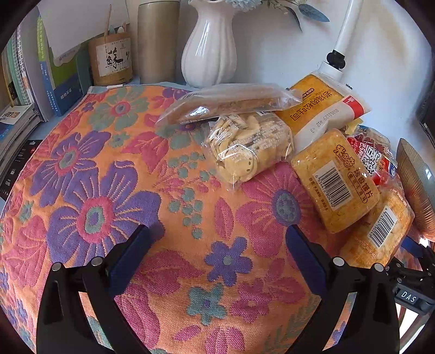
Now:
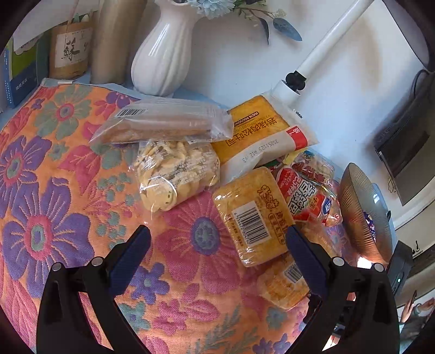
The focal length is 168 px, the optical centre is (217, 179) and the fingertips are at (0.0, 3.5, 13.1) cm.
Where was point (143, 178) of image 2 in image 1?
[219, 150]
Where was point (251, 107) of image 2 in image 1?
[305, 86]
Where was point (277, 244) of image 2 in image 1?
[360, 203]
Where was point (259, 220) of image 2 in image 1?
[340, 180]
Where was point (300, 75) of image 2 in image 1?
[339, 53]
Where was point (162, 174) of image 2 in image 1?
[239, 142]
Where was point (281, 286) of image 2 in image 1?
[367, 252]
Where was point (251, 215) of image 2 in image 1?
[331, 176]
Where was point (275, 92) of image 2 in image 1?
[322, 70]
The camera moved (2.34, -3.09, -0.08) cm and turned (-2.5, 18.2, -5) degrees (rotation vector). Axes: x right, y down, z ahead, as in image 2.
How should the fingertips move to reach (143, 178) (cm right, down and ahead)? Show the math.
In image 1: (219, 150)
Lens distortion: small
With the camera's turn undone = (219, 150) rotated by (2.5, -18.2, 5) degrees = (167, 139)
Disparity in y = 139 - 178 = -39 px
Pixels from centre = 139 - 179 = -40 px
Depth = (focal length * move down - pixels from centre * move ahead) / disparity = (168 * (-3.09) - (-40) * (-0.08)) / (-39) = (-519.12 - 3.2) / (-39) = -522.32 / (-39) = 13.4 cm
Right of the camera: about -6.3 cm
Down from the camera: about -0.1 cm
Offset = (right, down, depth) - fingertips = (-6.3, -0.1, 13.4) - (0.0, 3.5, 13.1) = (-6.3, -3.6, 0.3) cm
Between the fingers? no
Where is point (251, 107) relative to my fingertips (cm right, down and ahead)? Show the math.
In image 1: (305, 86)
Lens distortion: too large to triangulate
Estimated depth: about 19.4 cm
Right of the camera: about 4.2 cm
Down from the camera: about -8.9 cm
Offset = (right, down, depth) - fingertips = (4.2, -8.9, 19.4) - (0.0, 3.5, 13.1) = (4.2, -12.4, 6.3) cm
Between the fingers? no
